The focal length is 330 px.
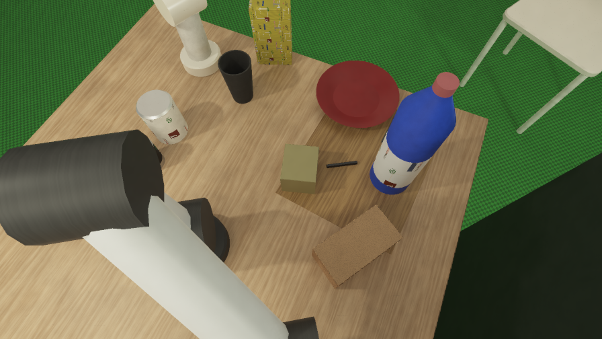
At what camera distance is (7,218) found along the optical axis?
0.869 ft

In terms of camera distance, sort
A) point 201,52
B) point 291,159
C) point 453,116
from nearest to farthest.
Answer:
point 453,116, point 291,159, point 201,52

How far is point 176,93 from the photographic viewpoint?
80.6 cm

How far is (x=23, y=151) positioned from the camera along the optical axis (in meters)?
0.282

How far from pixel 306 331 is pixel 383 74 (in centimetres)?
62.4

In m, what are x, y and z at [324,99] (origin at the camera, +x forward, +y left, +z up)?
(0.776, -0.055, 0.166)

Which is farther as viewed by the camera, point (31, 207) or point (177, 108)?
point (177, 108)

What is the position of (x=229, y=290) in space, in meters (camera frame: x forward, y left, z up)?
(0.347, 0.076, -0.129)

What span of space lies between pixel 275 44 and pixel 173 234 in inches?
23.29

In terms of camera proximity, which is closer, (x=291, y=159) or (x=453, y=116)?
(x=453, y=116)

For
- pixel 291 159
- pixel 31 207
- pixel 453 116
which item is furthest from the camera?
pixel 291 159

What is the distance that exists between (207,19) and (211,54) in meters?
1.404

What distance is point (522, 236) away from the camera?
906 mm

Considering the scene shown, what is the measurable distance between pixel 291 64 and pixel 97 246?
0.661m

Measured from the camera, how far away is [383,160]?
605mm

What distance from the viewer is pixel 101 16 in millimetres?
2026

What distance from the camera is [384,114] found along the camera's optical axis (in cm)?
75.9

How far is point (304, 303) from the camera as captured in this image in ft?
1.982

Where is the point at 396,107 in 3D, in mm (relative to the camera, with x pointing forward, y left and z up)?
(757, -223, 145)

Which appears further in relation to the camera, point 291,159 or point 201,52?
point 201,52

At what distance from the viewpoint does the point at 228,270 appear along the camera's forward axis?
14.47 inches

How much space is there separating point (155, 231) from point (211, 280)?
7.7 centimetres

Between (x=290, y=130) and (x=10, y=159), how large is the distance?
1.772ft
